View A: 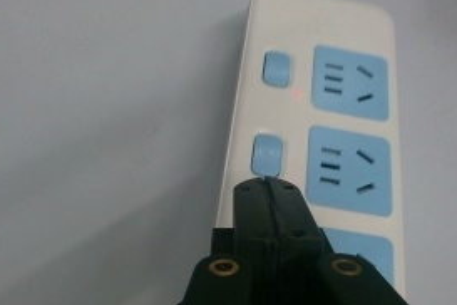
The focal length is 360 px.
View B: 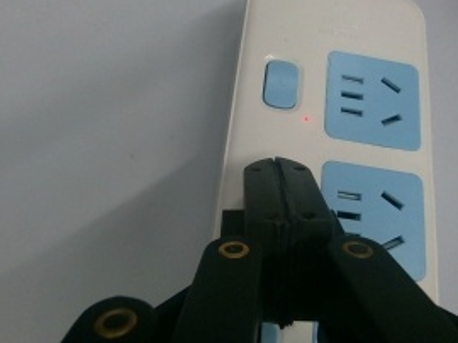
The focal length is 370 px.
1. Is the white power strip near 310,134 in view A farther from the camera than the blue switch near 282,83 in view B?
yes
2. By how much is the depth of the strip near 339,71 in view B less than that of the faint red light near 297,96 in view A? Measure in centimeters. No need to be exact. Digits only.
2
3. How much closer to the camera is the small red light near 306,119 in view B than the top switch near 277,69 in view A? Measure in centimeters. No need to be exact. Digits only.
3
